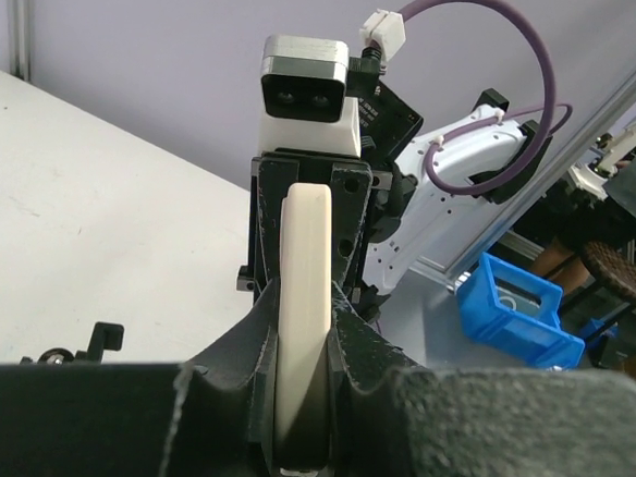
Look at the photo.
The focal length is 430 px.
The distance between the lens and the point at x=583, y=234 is 81.8 inches.
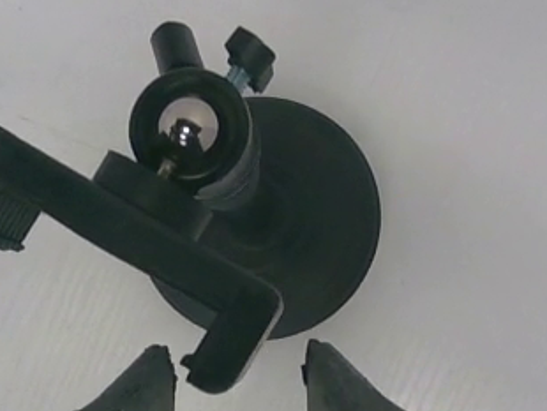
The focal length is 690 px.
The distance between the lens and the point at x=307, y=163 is 12.7 inches.
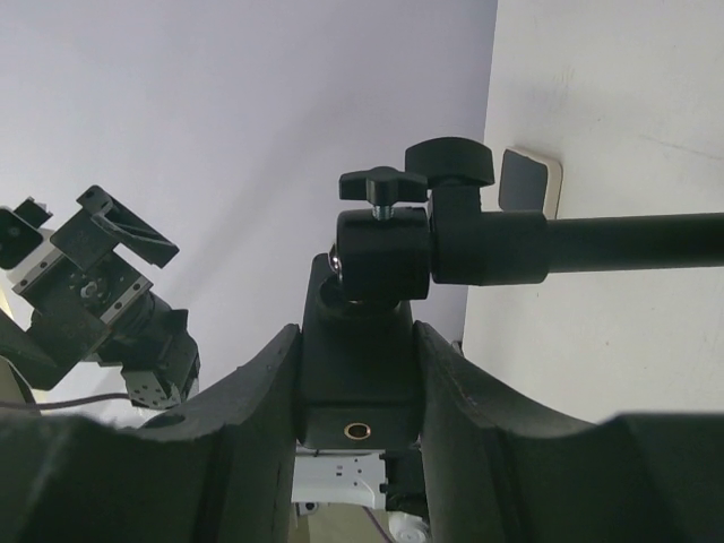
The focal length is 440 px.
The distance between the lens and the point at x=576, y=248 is 4.8 inches.
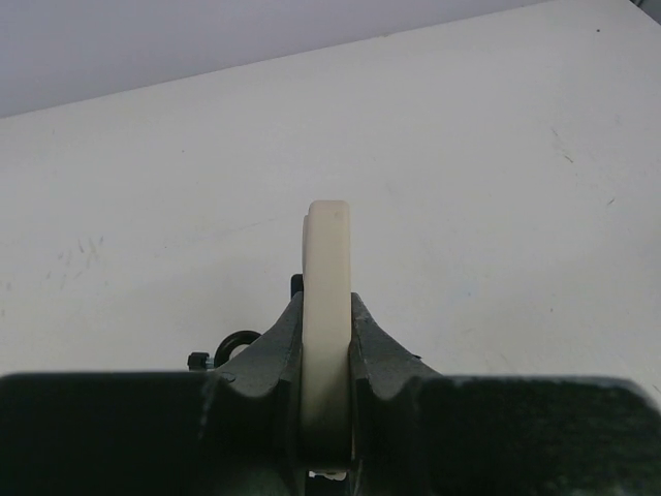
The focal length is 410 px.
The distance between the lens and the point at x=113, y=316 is 14.7 inches.
